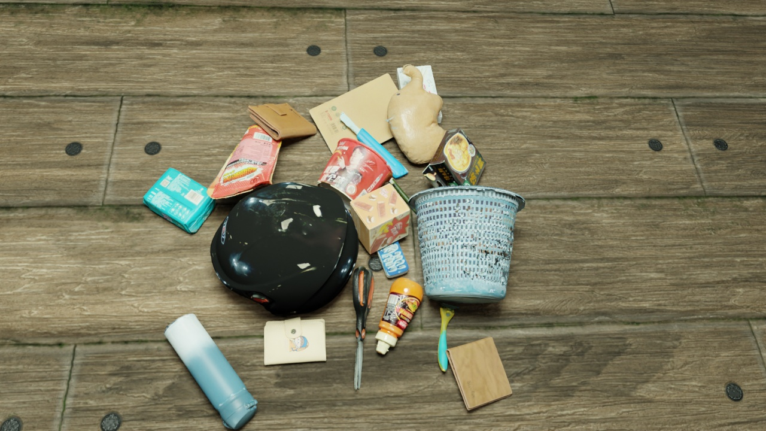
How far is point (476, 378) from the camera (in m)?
1.02
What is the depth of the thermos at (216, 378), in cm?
98.4
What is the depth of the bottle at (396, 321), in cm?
105.6
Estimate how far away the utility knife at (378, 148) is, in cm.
122.7
